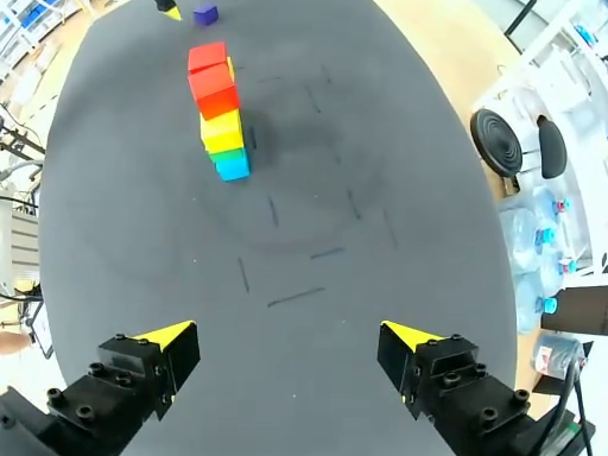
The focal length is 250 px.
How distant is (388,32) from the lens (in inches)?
12.63

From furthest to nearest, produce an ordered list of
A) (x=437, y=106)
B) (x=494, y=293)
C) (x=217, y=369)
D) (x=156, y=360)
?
1. (x=437, y=106)
2. (x=494, y=293)
3. (x=217, y=369)
4. (x=156, y=360)

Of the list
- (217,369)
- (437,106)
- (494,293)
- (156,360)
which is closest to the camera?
(156,360)

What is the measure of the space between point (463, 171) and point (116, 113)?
500mm

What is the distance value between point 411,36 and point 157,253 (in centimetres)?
197.5

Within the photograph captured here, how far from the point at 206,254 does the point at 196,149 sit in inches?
4.88

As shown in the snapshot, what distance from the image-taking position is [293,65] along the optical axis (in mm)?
292

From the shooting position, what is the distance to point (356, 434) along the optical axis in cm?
21.8

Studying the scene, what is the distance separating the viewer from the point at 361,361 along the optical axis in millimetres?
235

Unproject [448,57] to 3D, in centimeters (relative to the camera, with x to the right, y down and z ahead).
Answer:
(104.0, -123.3, 126.6)

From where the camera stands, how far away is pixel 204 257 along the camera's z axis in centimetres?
24.4

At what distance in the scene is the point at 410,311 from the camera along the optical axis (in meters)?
0.25

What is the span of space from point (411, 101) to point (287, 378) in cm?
37.6

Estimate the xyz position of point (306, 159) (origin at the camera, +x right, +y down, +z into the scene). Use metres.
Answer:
(0.003, -0.075, 0.268)

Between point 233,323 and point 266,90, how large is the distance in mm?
276

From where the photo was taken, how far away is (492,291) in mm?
256

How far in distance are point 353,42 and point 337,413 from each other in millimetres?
508

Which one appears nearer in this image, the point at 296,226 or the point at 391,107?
the point at 296,226

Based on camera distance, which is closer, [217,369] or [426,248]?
[217,369]

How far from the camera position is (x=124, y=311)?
0.740 feet

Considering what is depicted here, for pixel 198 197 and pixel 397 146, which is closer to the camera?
pixel 198 197

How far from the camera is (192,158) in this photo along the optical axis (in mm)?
261

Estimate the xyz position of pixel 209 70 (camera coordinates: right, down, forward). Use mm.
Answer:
(-70, -120, 153)
